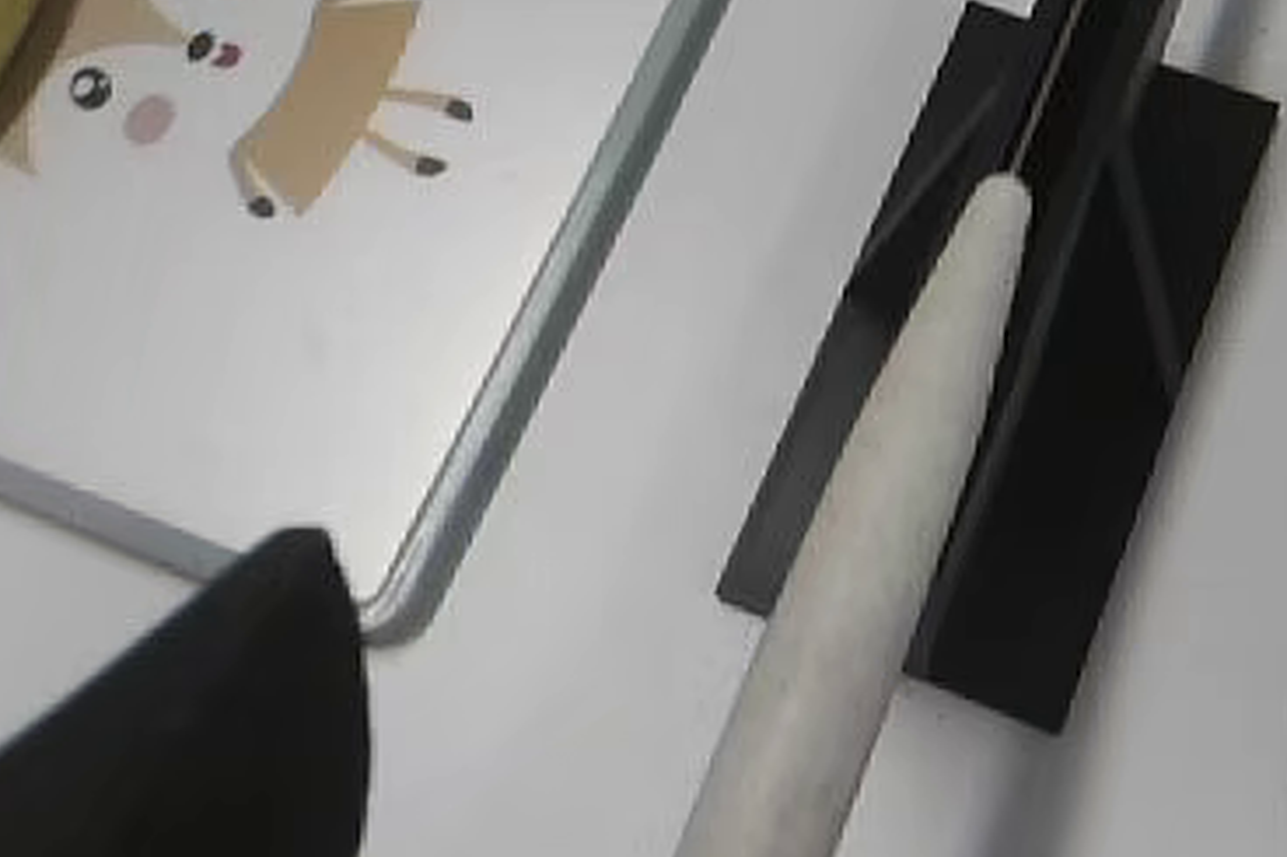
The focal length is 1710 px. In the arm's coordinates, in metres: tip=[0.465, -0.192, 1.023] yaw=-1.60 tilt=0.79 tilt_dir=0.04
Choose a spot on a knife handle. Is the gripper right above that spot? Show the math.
Knife handle: pixel (855, 575)
Going straight down, the gripper lands at: (909, 843)
Gap right in the image ~ -0.004 m
Gap up in the image ~ 0.026 m
Image right, in the arm's axes = (cos(yaw), sin(yaw)) = (cos(-1.60), sin(-1.60)) = (-0.029, -1.000)
Image up, in the arm's axes = (-sin(yaw), cos(yaw)) = (1.000, -0.029)
Move = gap right * image right + gap up * image up = -0.004 * (-0.029, -1.000) + 0.026 * (1.000, -0.029) = (0.026, 0.003) m
Target = tip + move = (0.465, -0.192) + (0.026, 0.003) = (0.491, -0.189) m
Distance to move = sqrt(0.026**2 + 0.003**2) = 0.026 m
Lined up (within 0.02 m)? 0.026 >= 0.02, so no
